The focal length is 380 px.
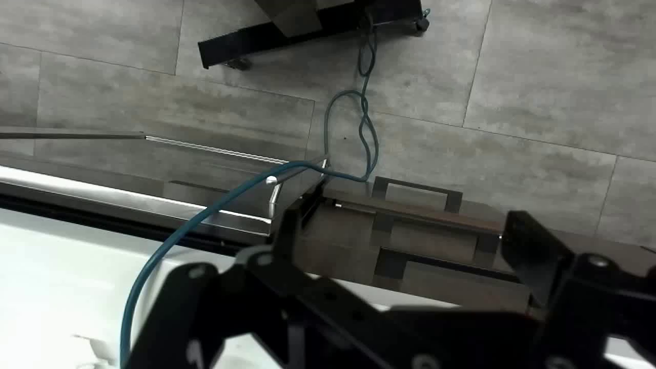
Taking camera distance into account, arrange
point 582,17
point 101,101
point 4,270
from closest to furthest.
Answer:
point 4,270
point 582,17
point 101,101

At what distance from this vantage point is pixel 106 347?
1.196 feet

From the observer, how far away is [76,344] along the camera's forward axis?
34.8 cm

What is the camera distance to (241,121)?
1198 mm

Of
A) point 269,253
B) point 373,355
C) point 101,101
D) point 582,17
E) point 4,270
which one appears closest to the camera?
point 373,355

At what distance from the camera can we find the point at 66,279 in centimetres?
35.9

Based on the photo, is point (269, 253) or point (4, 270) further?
point (4, 270)

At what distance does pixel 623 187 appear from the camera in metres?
1.114

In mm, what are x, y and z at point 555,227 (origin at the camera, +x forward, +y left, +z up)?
(1147, -685, -127)

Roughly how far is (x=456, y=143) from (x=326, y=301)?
1.133m

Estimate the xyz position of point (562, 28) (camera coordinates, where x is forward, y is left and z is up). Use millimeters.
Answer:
(1076, -662, 450)

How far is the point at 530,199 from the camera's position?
1.144m

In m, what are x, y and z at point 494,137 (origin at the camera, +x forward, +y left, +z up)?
(1.131, -0.491, 0.145)

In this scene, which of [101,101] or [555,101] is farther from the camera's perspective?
[101,101]

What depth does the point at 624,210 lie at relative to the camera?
3.680 ft

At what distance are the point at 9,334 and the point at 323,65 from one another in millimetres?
974

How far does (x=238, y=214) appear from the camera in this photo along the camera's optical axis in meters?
0.390

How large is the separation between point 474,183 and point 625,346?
0.859 meters

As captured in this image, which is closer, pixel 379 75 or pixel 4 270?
pixel 4 270

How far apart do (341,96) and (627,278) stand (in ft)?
3.564

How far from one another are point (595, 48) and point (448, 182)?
55.5 centimetres

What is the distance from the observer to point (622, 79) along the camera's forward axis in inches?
42.48

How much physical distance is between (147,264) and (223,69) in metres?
0.959
